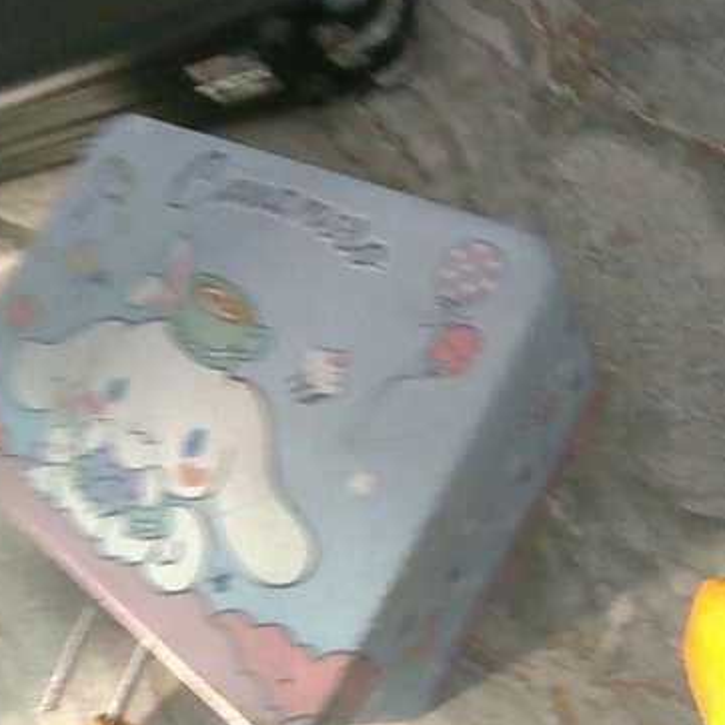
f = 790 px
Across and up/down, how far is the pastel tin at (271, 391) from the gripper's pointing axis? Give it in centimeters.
The gripper should go 0.6 cm left and 2.8 cm down.
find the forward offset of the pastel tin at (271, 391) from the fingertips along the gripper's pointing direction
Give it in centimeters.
10.4 cm or so.
